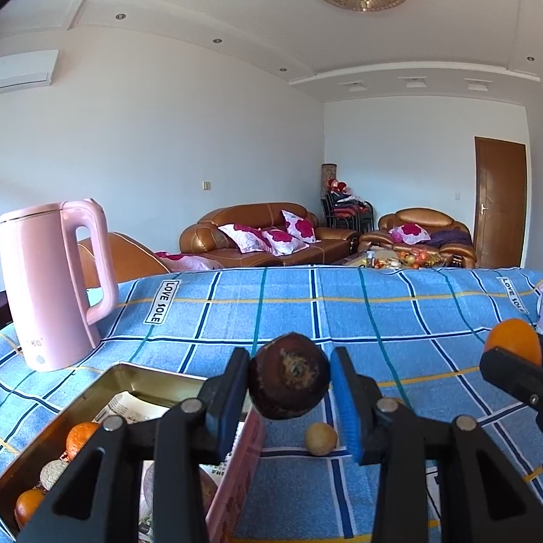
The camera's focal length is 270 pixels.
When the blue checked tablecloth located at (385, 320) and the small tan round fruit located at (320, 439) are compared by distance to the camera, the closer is the small tan round fruit.
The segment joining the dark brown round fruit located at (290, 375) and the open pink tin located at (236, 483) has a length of 82mm.
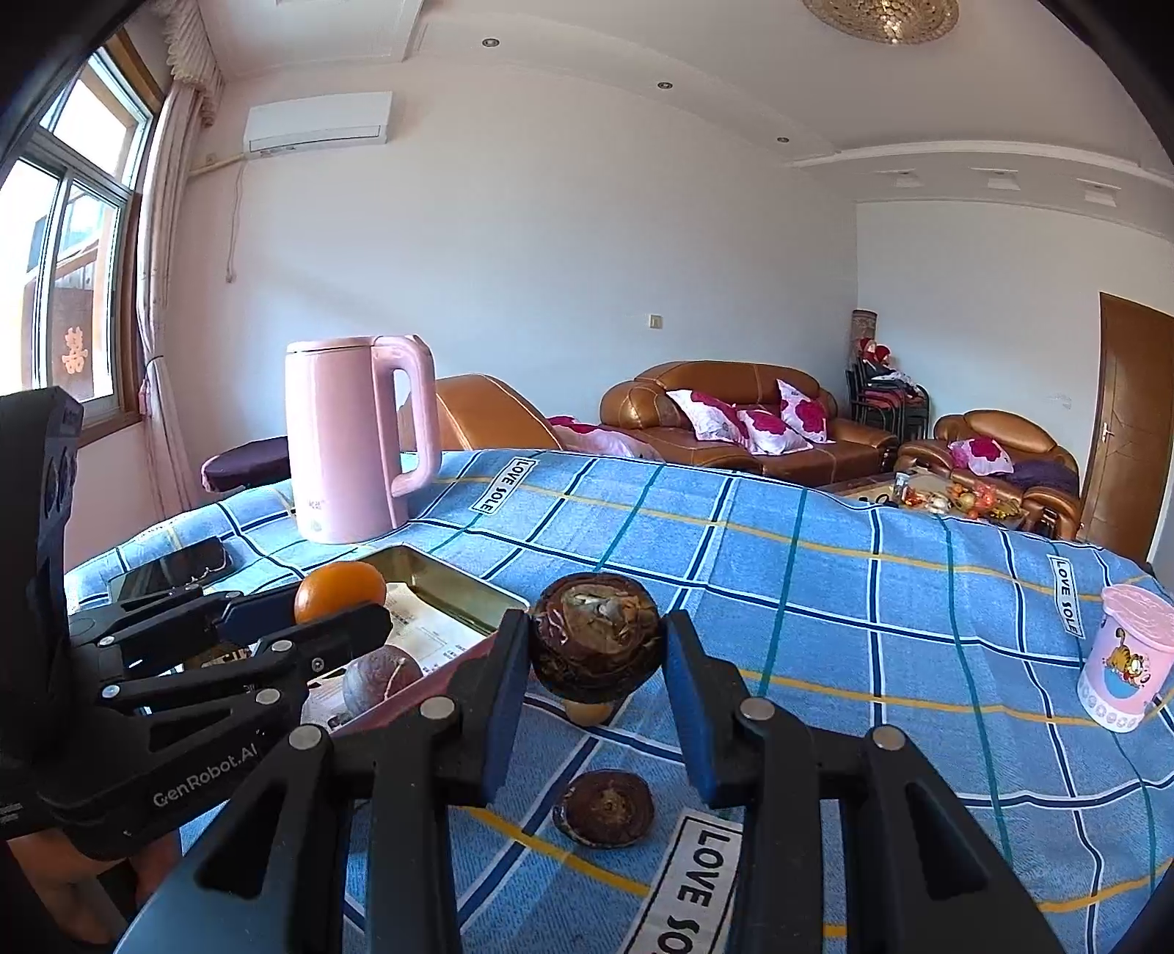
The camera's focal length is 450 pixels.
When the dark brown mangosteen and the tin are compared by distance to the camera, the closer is the dark brown mangosteen.
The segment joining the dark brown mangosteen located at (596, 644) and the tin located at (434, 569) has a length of 236mm.
